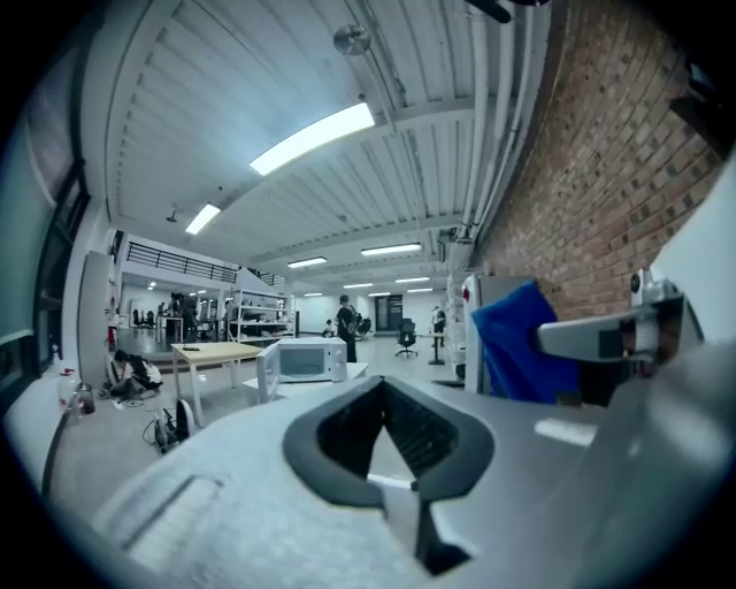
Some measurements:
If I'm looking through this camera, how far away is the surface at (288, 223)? 2.78m
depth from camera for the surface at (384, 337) 5.15m
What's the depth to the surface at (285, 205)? 2.27m
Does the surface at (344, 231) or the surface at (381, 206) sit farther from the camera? the surface at (344, 231)
